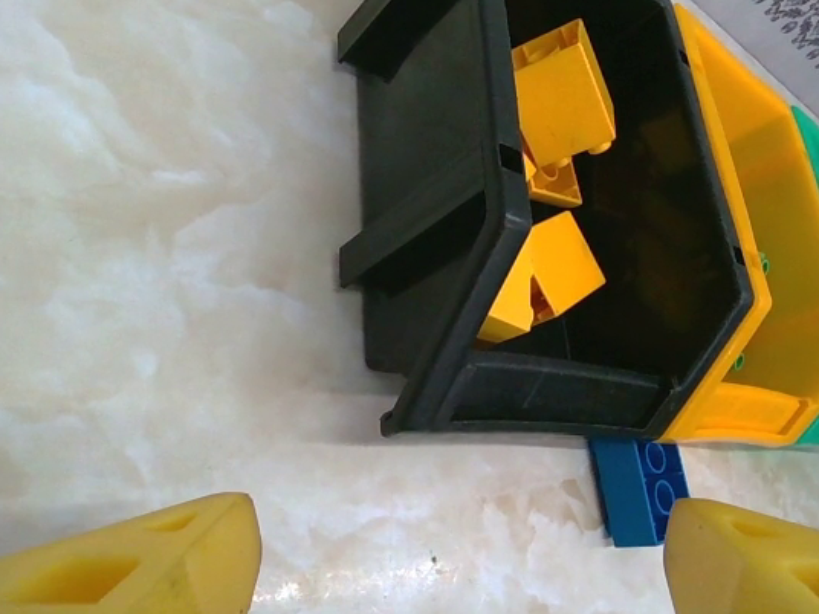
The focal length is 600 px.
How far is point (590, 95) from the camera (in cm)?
22.2
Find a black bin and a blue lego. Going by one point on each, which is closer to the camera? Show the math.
Black bin: pixel (608, 370), depth ≈ 19.7 cm
Blue lego: pixel (639, 474), depth ≈ 22.8 cm
Comparison: 19.7 < 22.8
Closer to the camera: black bin
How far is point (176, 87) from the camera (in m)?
0.18
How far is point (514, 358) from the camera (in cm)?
16.9
